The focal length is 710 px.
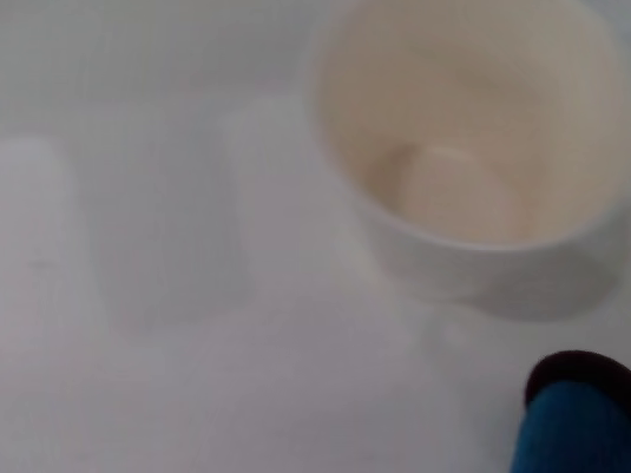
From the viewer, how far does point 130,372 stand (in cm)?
20.7

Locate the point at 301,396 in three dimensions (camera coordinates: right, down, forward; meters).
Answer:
(-0.004, 0.046, 0.204)

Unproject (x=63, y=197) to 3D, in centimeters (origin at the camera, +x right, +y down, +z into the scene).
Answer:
(-7.9, -1.2, 22.7)

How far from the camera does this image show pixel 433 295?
0.21 m

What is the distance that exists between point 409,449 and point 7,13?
7.80 inches

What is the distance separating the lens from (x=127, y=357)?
0.21m

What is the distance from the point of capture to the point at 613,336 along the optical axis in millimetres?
211

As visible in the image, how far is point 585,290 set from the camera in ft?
0.71

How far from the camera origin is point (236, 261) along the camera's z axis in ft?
0.72

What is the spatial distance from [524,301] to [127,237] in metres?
0.12

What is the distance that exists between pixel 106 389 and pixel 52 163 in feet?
0.25

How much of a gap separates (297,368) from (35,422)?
0.07 meters

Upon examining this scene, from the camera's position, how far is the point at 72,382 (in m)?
0.21

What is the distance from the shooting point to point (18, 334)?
21.2 cm

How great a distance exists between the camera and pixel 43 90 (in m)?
0.24

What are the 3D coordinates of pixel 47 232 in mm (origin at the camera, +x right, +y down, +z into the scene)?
(-82, -1, 223)

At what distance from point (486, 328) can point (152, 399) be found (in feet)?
0.32

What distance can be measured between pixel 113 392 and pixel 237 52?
0.389 ft
